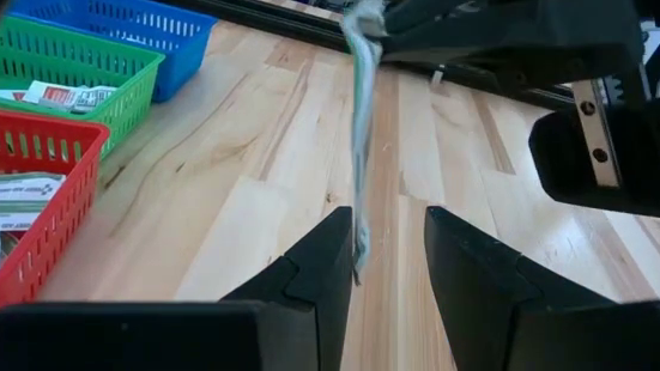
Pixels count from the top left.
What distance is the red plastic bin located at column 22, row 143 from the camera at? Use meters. It's roughly 0.224 metres from the lens.
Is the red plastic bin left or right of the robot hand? Left, as far as I can tell.
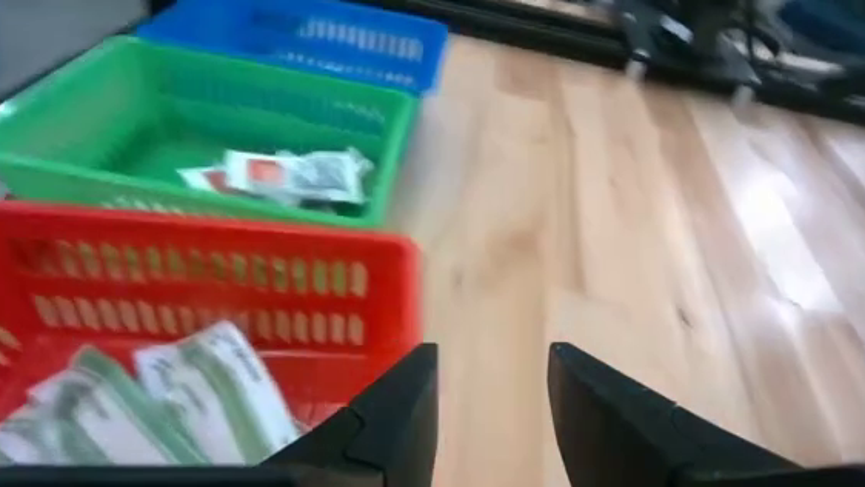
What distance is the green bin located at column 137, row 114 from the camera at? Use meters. It's roughly 0.255 metres from the lens.
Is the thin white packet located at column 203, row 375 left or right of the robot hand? Left, as far as I can tell.
